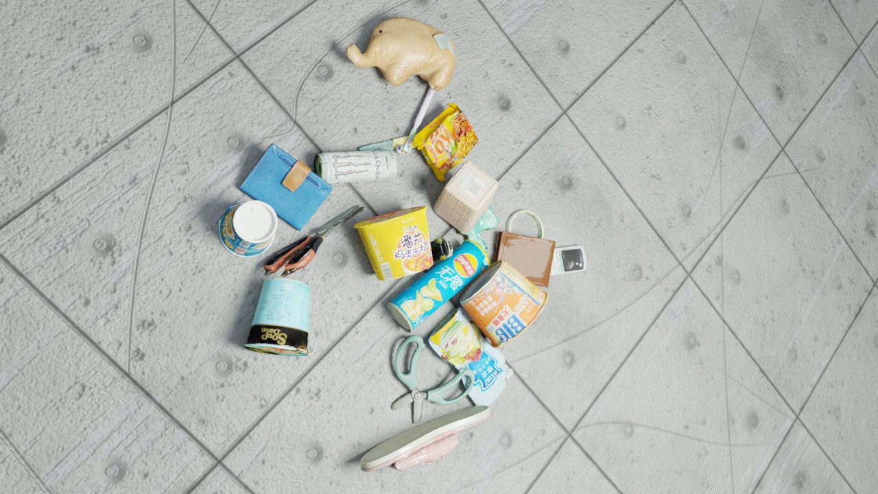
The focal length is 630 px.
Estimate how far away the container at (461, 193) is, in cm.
121.6
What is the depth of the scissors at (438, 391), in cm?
119.0
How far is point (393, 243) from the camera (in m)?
1.100
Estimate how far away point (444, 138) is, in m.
1.225
